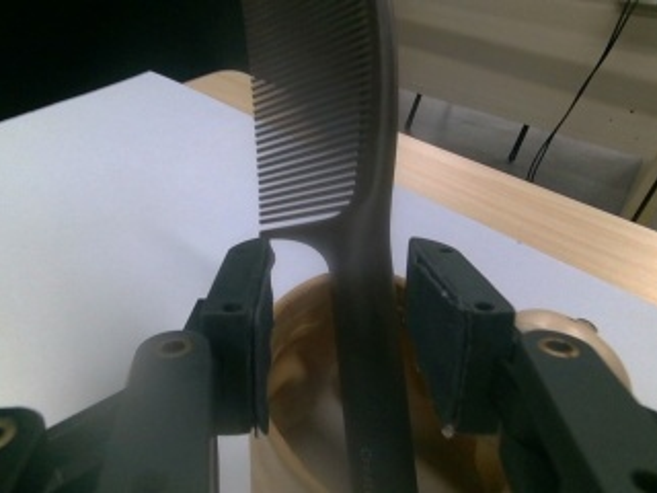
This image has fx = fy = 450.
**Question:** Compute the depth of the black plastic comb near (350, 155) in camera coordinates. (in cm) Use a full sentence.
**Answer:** The distance from the camera to the black plastic comb near (350, 155) is 10.4 cm.

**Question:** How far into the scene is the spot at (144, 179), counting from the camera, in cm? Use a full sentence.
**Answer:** The camera is separated from the spot at (144, 179) by 31.0 cm.

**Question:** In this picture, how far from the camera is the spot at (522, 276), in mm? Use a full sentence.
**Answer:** From where the picture was taken, the spot at (522, 276) is about 248 mm away.

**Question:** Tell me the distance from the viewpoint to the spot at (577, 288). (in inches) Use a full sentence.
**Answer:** From where the picture was taken, the spot at (577, 288) is about 9.6 in away.

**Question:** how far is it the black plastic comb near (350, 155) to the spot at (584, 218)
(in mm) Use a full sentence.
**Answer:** A straight line from the black plastic comb near (350, 155) to the spot at (584, 218) would be 284 mm long.

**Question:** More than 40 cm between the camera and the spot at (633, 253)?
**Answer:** Nope.

